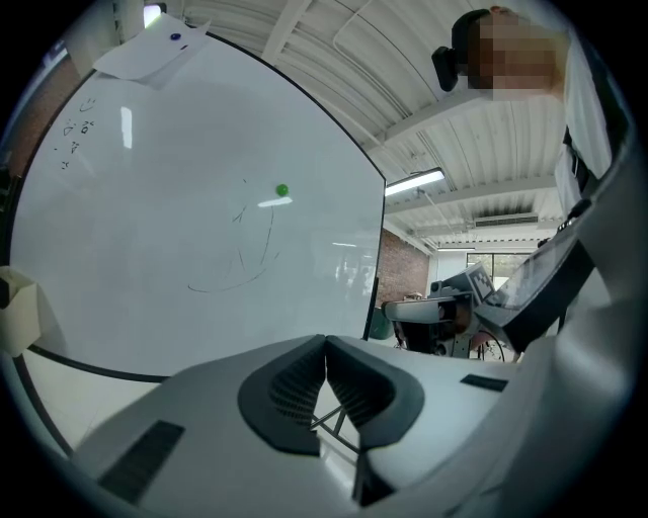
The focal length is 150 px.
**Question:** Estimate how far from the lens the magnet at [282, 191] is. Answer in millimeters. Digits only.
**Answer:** 389

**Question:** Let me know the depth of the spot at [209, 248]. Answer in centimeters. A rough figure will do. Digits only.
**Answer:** 27

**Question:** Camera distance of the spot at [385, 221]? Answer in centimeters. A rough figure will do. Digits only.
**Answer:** 383

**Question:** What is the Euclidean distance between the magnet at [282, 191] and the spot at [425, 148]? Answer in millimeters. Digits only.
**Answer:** 2363

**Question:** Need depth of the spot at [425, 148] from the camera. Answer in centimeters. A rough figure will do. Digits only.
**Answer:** 162

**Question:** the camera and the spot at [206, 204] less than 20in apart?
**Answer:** yep

